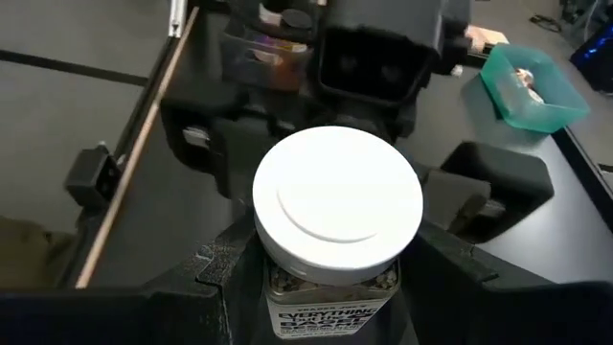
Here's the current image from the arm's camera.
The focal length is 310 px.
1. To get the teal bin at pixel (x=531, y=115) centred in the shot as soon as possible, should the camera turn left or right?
right
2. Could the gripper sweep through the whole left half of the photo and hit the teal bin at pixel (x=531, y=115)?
no
